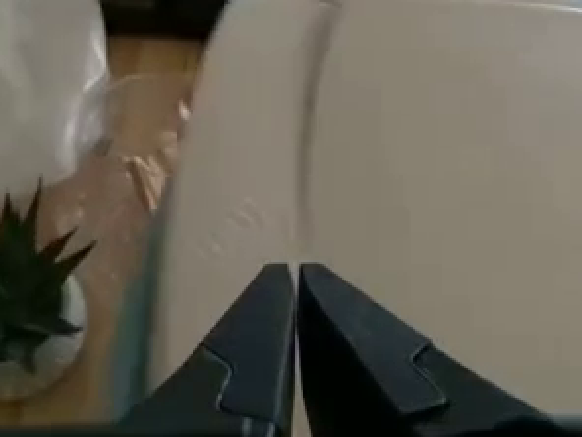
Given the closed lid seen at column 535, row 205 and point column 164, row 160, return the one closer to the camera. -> The closed lid seen at column 535, row 205.
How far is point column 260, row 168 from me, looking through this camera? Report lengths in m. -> 0.160 meters.
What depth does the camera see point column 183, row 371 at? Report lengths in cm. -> 6.8 centimeters.
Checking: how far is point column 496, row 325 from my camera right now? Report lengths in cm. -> 15.8 centimeters.
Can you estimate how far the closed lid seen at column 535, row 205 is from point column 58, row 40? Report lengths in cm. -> 37.5 centimeters.
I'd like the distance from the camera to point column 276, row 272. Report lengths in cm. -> 10.1 centimeters.
